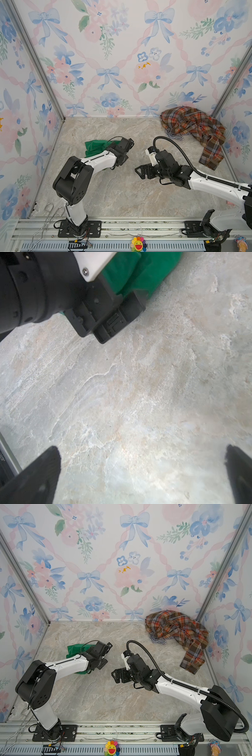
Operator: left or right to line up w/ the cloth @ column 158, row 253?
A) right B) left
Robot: A
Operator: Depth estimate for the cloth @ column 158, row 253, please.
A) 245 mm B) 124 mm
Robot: A
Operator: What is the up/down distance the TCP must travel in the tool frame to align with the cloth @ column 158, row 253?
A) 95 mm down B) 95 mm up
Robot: B
